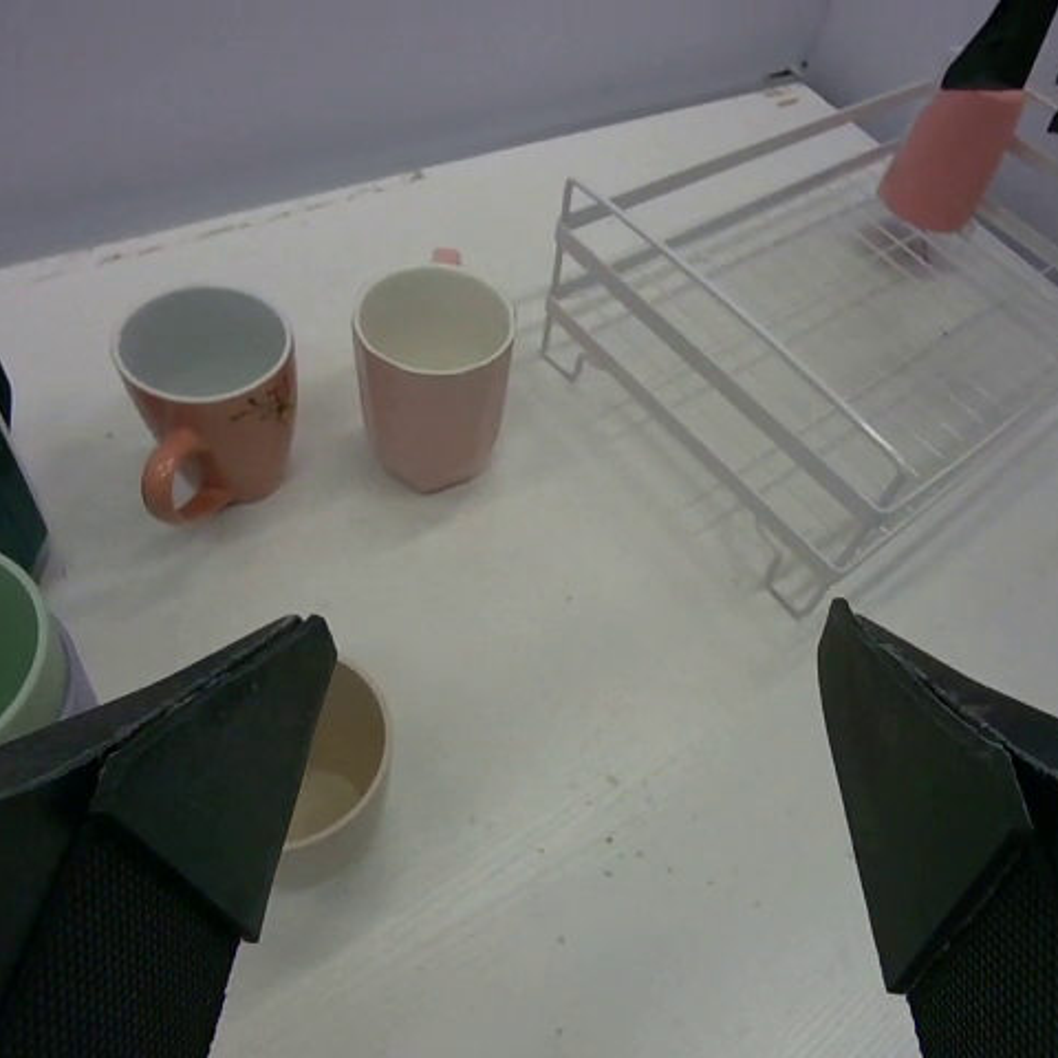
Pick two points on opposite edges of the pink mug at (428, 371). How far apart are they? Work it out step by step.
Actual size ≈ 7.5 cm
Opposite edges: (358, 371), (508, 371)
Size in pixels = 508 - 358 = 150 px
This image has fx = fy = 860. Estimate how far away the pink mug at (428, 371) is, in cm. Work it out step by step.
Distance from the camera = focal length × actual size / size in pixels = 860 × 7.5 / 150 = 43.0 cm
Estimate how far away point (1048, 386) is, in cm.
66.9
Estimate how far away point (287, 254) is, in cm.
60.1
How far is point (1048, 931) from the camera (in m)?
0.08
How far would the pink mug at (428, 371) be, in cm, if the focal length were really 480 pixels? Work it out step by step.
Distance from the camera = focal length × actual size / size in pixels = 480 × 7.5 / 150 = 24.0 cm
